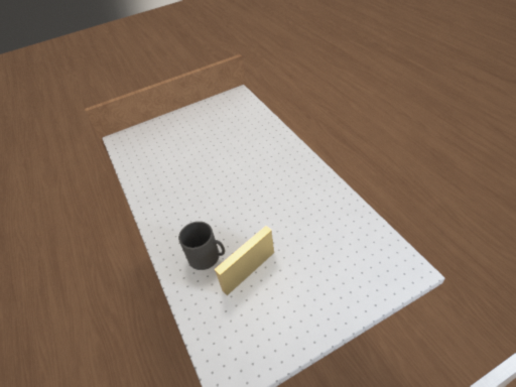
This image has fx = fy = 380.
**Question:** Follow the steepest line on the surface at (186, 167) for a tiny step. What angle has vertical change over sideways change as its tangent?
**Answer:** around 0 deg

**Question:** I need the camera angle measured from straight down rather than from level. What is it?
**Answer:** around 43 deg

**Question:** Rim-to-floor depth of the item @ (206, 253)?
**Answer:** around 101mm

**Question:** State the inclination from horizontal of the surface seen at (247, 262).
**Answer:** around 90 deg

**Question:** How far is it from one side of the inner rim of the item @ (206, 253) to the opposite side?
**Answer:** around 85mm

